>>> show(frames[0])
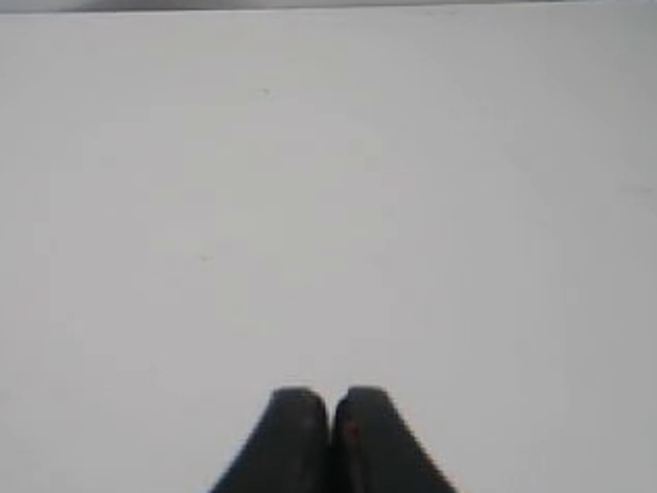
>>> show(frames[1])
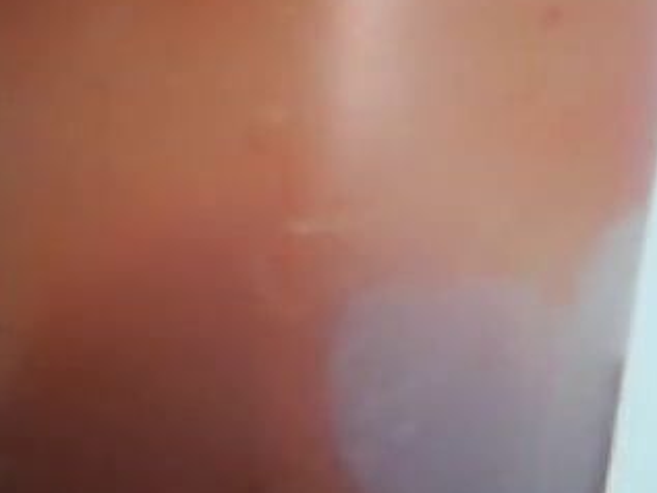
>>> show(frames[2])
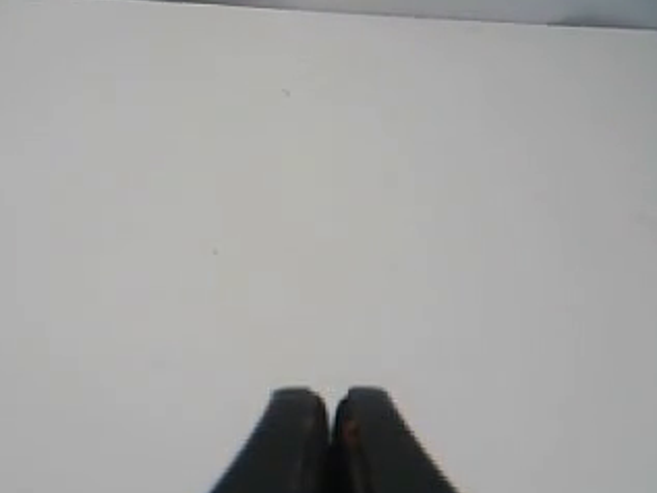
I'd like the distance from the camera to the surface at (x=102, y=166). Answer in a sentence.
The distance between the camera and the surface at (x=102, y=166) comes out to 0.512 m.
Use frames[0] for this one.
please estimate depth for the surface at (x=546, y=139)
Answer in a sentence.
The distance between the lens and the surface at (x=546, y=139) is 0.551 m.
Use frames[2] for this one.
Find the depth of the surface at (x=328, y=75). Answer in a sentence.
The z-distance from the camera to the surface at (x=328, y=75) is 0.621 m.
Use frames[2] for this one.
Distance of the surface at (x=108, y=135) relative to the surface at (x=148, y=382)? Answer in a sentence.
The segment joining the surface at (x=148, y=382) and the surface at (x=108, y=135) has a length of 0.196 m.
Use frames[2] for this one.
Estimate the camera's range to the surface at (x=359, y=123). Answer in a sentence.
Seen from the camera, the surface at (x=359, y=123) lies at a depth of 0.572 m.
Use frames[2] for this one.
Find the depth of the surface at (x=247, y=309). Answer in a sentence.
The surface at (x=247, y=309) appears at a camera distance of 0.425 m.
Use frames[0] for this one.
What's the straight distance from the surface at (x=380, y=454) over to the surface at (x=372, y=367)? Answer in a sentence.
The surface at (x=372, y=367) lies at a distance from the surface at (x=380, y=454) of about 0.299 m.
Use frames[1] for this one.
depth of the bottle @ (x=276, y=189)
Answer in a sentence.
From the lens, the bottle @ (x=276, y=189) is about 0.070 m away.
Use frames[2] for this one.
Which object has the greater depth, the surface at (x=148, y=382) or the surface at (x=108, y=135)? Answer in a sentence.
Seen from the camera, of the surface at (x=148, y=382) and the surface at (x=108, y=135) the further one is the surface at (x=108, y=135).
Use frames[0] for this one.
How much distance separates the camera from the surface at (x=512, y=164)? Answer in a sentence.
The estimated depth of the surface at (x=512, y=164) from the camera is 0.528 m.
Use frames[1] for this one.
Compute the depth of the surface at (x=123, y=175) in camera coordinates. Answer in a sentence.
The surface at (x=123, y=175) is at a depth of 0.069 m.
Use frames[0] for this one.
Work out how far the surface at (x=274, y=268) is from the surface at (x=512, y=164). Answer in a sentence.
The straight-line distance between the surface at (x=274, y=268) and the surface at (x=512, y=164) is 0.151 m.
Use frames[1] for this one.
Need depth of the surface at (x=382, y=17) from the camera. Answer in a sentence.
The z-distance from the camera to the surface at (x=382, y=17) is 0.069 m.
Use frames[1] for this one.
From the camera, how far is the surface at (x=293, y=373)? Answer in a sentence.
The estimated depth of the surface at (x=293, y=373) from the camera is 0.073 m.
